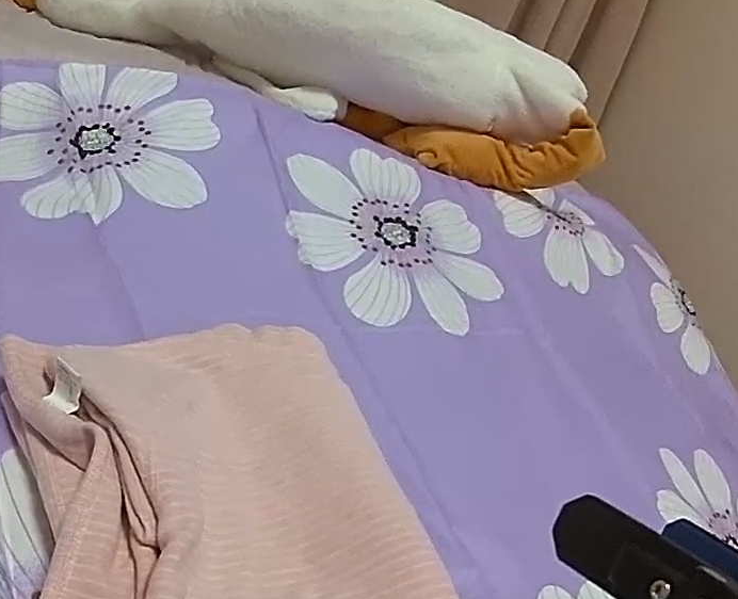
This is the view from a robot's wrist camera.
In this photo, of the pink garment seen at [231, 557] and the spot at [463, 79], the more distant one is the spot at [463, 79].
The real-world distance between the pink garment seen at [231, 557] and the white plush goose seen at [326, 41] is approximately 64.3 cm.
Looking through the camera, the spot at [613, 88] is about 172.4 cm away.
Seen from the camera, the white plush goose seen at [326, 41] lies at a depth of 74.2 cm.
